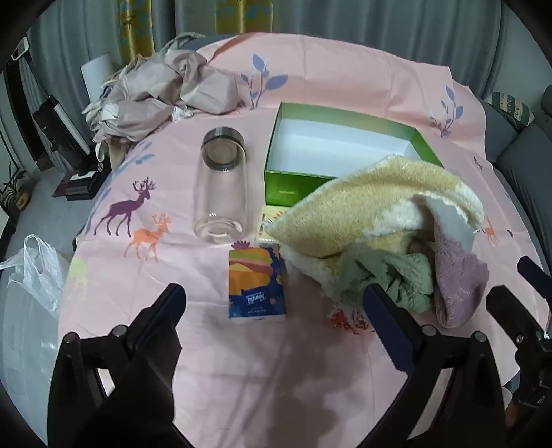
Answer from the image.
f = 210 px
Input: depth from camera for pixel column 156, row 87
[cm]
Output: 32.7 cm.
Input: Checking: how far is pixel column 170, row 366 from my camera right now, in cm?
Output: It's about 6.7 cm away.
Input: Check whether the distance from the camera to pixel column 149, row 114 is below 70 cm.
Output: yes
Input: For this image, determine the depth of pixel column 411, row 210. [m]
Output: I'd estimate 0.122 m.
